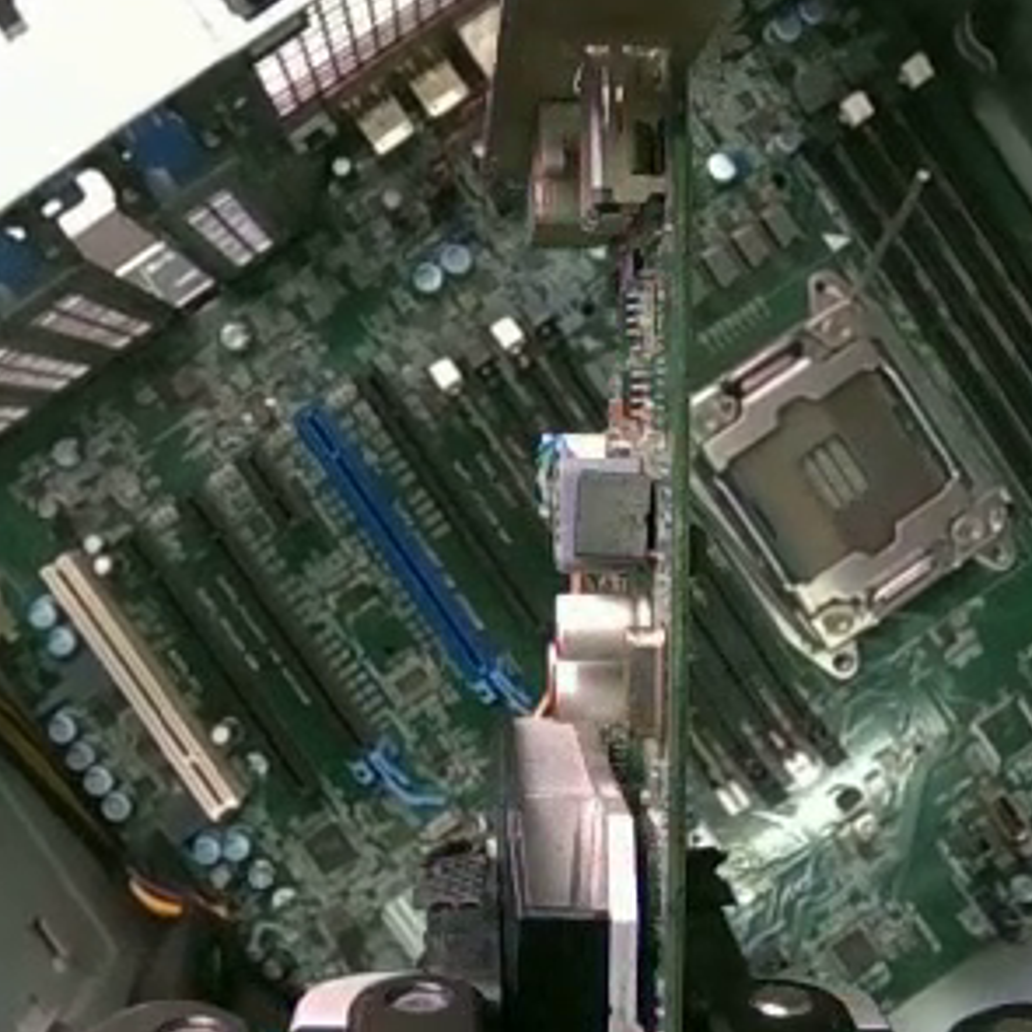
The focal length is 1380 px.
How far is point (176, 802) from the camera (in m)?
0.394
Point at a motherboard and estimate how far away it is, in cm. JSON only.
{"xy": [260, 554], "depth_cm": 39.4}
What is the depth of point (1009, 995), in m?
0.407
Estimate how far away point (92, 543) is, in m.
0.384
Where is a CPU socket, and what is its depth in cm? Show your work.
Pixel: (851, 491)
Opposite edges: (744, 365), (927, 586)
Size in pixels = √((927 - 744)² + (586 - 365)²) = 287 px
True size ≈ 8.3 cm
Depth = focal length · true size / size in pixels = 1380 · 8.3 / 287 = 39.9 cm
